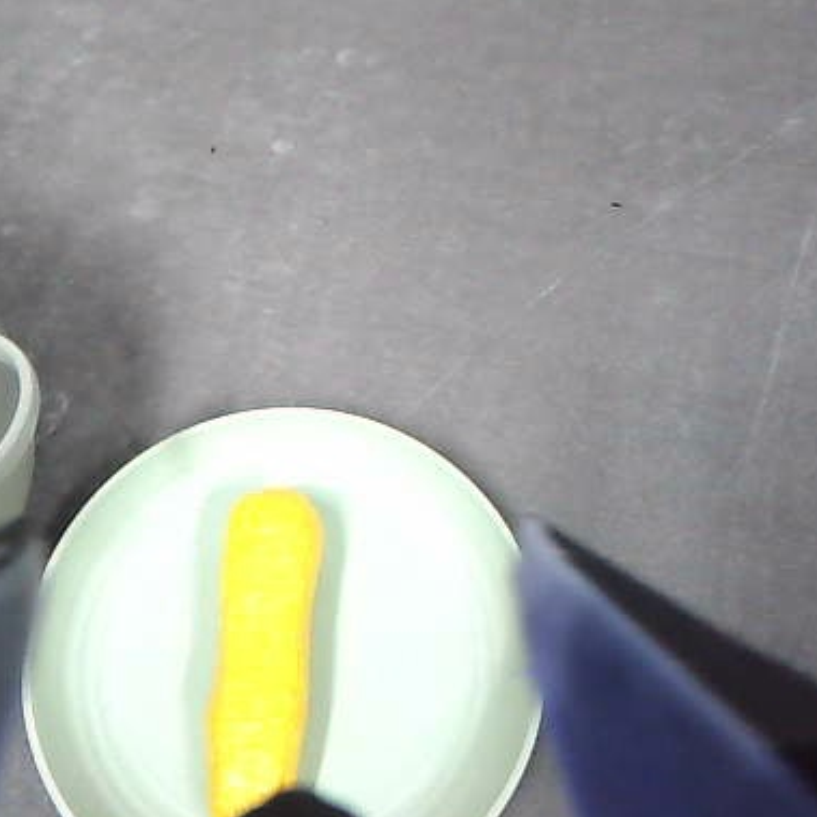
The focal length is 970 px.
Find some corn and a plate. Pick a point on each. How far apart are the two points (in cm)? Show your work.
Corn: pixel (274, 537), depth ~ 38.1 cm
Plate: pixel (423, 699), depth ~ 37.9 cm
Gap in the image plane ~ 8.5 cm
Depth gap = 38.1 - 37.9 = 0.2 cm
Distance = sqrt(gap in the image plane**2 + depth gap**2) = sqrt(8.5**2 + 0.2**2) = 8.5 cm
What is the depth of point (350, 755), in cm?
37.0
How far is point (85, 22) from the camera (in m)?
0.64
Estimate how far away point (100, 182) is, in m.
0.56
